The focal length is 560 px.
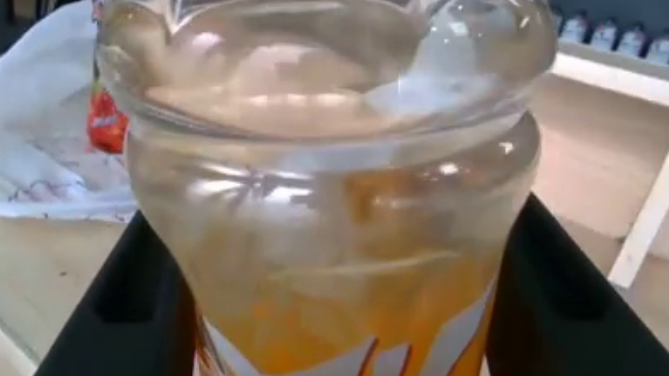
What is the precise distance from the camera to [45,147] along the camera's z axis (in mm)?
518

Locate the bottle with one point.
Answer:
(336, 193)

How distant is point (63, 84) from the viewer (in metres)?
0.580

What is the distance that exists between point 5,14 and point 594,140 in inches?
35.81

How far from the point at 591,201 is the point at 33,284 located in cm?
53.1

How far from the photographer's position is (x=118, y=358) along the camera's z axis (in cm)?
7.2

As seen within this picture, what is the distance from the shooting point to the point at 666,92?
452mm

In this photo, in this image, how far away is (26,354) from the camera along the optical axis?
0.304 m

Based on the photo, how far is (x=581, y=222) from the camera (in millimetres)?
611

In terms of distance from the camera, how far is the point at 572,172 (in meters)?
0.604

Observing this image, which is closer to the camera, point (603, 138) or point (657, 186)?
point (657, 186)

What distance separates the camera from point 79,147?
0.538 m

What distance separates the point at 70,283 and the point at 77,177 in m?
0.144

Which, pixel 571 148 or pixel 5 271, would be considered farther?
pixel 571 148

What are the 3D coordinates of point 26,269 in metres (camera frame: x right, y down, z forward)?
(-0.211, 0.056, 0.365)

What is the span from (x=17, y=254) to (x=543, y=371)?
1.282 feet

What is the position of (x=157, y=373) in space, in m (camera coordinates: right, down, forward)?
(-0.023, 0.024, 0.071)

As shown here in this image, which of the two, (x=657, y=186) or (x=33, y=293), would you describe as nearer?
(x=33, y=293)
